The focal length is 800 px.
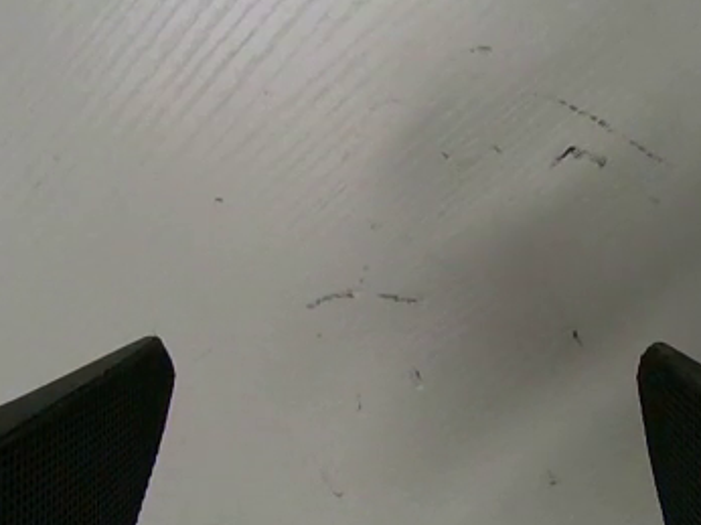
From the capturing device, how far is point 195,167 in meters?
0.244

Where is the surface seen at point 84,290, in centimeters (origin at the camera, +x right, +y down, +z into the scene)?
(-8.6, 0.9, 26.8)

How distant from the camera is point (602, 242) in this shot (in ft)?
0.720

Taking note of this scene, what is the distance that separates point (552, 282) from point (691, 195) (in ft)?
0.151

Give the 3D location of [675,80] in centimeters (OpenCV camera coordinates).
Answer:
(8.6, -4.8, 20.1)

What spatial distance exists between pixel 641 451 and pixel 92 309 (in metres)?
0.182

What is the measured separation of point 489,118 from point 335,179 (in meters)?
0.048

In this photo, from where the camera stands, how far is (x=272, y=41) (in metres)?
0.227

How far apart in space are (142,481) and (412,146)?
0.122m

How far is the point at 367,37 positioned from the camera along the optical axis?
219 mm

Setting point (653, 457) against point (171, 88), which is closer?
point (653, 457)

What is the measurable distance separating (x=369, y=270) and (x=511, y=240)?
0.044 m

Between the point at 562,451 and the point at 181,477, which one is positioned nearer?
the point at 562,451

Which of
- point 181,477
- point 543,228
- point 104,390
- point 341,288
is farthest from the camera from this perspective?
point 181,477

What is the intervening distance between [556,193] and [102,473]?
0.472 feet

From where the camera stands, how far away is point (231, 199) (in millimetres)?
245

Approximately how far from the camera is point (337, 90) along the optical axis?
226 mm

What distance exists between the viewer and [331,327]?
24.9cm

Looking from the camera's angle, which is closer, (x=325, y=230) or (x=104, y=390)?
(x=104, y=390)

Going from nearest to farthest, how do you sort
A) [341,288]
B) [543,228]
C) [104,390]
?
[104,390] < [543,228] < [341,288]

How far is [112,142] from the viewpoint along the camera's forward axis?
249mm

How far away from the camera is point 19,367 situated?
0.285 metres

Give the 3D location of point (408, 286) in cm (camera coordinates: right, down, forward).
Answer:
(1.8, 0.7, 23.9)
